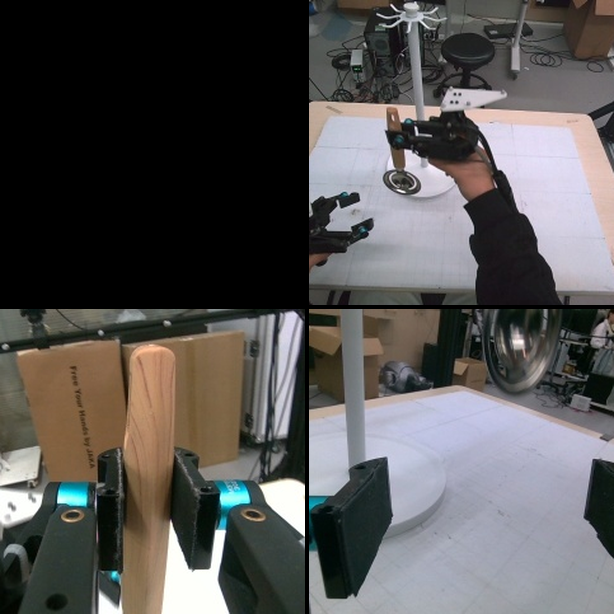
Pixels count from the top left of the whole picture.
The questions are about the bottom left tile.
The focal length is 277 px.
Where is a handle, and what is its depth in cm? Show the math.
Pixel: (150, 405)
Endpoints: (128, 479), (171, 480)
Apparent size = √((171 - 128)² + (480 - 479)²) = 43 px
Actual size ≈ 1.5 cm
Depth = focal length × actual size / apparent size = 277 × 1.5 / 43 = 9.7 cm
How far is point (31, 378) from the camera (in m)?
1.661
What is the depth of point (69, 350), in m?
1.649
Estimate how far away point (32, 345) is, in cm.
97.2
